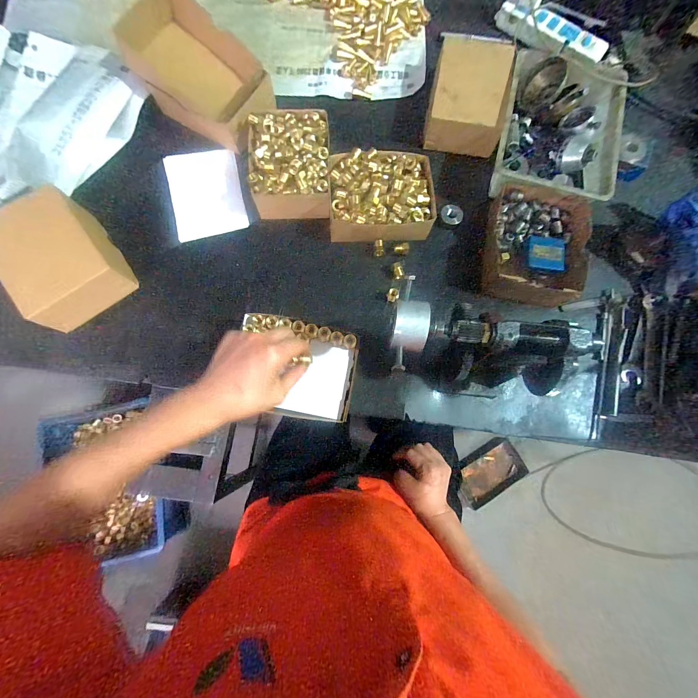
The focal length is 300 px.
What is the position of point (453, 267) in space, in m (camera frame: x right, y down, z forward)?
(0.169, -0.132, 0.481)

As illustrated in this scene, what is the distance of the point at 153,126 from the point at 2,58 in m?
0.252

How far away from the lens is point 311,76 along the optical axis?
0.538m

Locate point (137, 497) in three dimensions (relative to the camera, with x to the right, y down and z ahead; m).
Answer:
(-0.607, 0.426, 0.858)

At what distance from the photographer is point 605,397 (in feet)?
1.426

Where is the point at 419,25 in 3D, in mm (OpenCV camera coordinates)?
(132, -602, 555)

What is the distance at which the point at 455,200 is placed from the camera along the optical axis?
485mm

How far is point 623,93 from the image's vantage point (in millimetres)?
456

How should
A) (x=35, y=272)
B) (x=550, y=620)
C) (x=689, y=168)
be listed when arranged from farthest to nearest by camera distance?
(x=550, y=620) → (x=689, y=168) → (x=35, y=272)

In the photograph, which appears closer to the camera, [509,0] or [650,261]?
[650,261]

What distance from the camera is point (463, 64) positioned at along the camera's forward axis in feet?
1.571

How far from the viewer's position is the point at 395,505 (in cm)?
46.0

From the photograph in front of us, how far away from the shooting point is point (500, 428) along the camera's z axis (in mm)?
428

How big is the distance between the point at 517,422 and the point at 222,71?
0.710m

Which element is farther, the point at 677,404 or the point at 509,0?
the point at 509,0

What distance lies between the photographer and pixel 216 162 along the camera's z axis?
0.504 m

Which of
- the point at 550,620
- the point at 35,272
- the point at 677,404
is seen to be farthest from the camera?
the point at 550,620

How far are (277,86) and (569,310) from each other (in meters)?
0.634

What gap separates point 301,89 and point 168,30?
0.203 m

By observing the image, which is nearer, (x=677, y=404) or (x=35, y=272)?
(x=35, y=272)

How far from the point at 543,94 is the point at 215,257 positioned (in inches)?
23.45

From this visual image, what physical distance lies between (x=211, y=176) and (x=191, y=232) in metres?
0.110

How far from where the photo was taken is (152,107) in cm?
50.3
